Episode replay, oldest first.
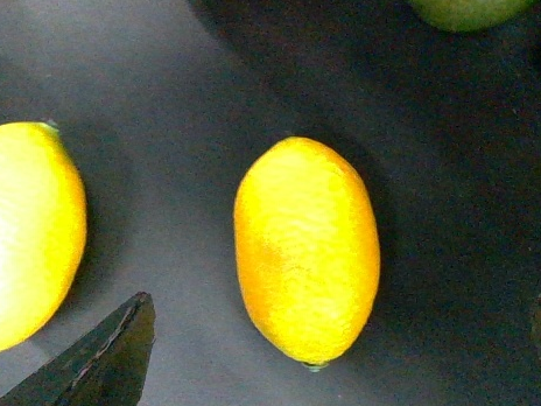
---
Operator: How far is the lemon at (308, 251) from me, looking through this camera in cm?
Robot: From the lens, the lemon at (308, 251) is about 15.2 cm away.
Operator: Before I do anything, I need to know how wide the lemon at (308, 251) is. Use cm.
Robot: The true width of the lemon at (308, 251) is 5.1 cm.
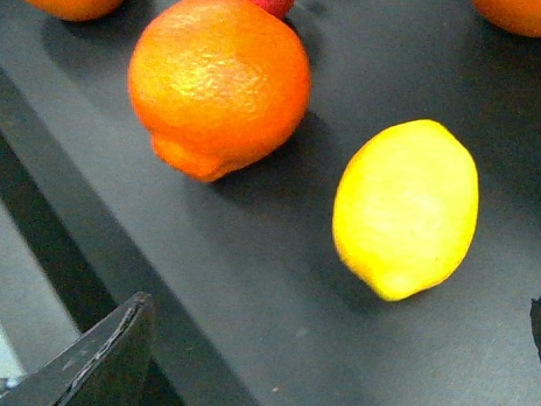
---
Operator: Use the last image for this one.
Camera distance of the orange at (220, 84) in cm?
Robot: The orange at (220, 84) is at a depth of 21.6 cm.
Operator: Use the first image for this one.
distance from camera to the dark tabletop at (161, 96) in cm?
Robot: As far as I can tell, the dark tabletop at (161, 96) is 21.5 cm from the camera.
